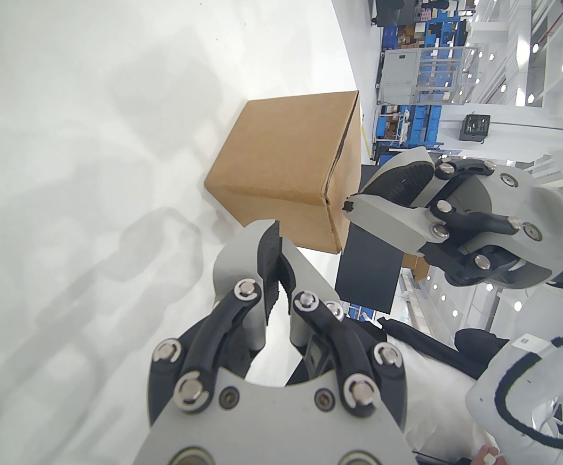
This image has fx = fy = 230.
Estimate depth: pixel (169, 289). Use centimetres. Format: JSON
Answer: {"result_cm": 13.4}
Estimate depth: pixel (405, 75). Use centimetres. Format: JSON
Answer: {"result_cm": 516.0}
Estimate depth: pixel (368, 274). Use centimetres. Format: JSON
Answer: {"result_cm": 116.8}
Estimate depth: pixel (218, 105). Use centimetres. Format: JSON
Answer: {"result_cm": 14.9}
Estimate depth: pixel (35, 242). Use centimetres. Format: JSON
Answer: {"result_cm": 7.5}
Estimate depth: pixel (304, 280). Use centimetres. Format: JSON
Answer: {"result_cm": 9.7}
